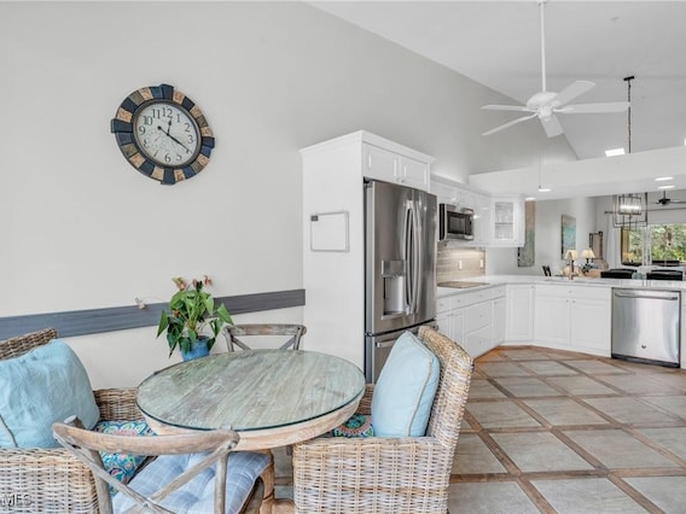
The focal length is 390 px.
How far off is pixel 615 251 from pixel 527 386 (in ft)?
34.0

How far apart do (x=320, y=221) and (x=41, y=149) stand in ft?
6.20

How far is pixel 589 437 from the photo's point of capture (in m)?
2.76

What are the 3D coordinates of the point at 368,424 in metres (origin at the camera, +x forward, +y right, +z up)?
(1.81, 0.12, -0.79)

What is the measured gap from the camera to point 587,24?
408 centimetres

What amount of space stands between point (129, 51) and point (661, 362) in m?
5.85

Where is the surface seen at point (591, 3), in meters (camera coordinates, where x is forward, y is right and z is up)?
(3.72, 2.36, 2.42)

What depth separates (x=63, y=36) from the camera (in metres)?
2.21

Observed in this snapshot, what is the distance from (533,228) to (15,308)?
24.4 ft

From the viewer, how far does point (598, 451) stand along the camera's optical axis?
8.39ft

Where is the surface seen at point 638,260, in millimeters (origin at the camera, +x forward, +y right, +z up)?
(11713, 8810, -93)

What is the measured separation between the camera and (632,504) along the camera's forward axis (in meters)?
2.03

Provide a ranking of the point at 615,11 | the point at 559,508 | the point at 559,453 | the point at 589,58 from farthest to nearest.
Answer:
the point at 589,58 > the point at 615,11 > the point at 559,453 > the point at 559,508

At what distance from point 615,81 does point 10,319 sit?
23.7ft

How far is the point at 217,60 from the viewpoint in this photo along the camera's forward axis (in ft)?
9.38

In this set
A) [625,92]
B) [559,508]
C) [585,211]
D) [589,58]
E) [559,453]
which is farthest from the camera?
[585,211]

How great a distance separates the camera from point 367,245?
2921mm

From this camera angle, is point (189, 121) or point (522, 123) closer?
point (189, 121)

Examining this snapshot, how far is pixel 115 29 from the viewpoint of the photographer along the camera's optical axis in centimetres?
240

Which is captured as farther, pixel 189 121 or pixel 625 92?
pixel 625 92

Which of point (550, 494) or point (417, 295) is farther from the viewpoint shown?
point (417, 295)

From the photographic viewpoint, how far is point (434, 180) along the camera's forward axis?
172 inches

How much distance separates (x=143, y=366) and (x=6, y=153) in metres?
1.45
